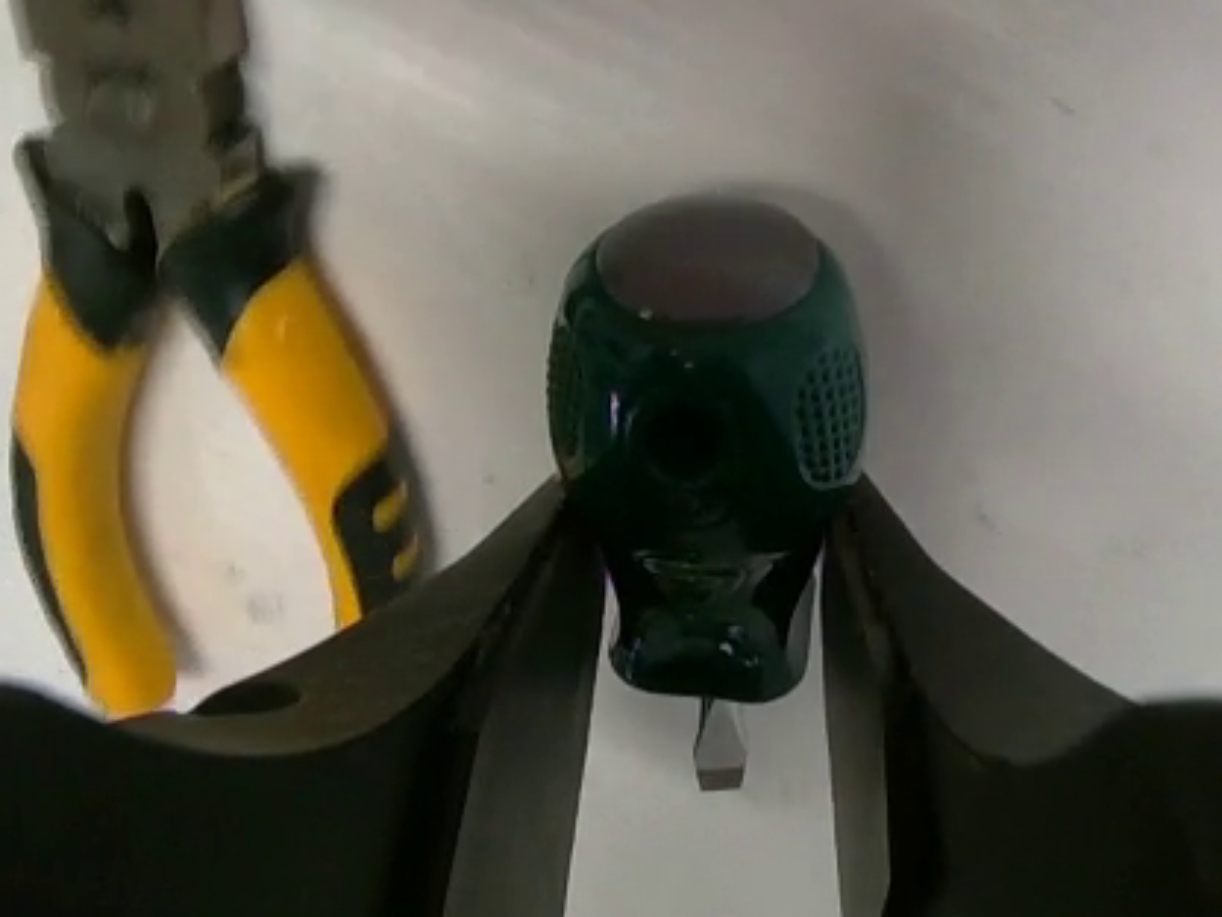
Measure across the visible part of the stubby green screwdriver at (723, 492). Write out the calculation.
Physical span: about 3.1 cm
Edges: (568, 492), (847, 492)
Span in pixels = 847 - 568 = 279 px
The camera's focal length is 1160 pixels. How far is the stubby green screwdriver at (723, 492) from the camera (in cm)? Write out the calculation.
Distance = focal length * physical span / span in pixels = 1160 * 3.1 / 279 = 12.9 cm
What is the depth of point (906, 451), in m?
0.156
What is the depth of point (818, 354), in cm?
12.3
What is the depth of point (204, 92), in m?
0.129
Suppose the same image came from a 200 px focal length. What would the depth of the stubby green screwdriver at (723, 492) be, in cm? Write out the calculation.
Distance = focal length * physical span / span in pixels = 200 * 3.1 / 279 = 2.2 cm
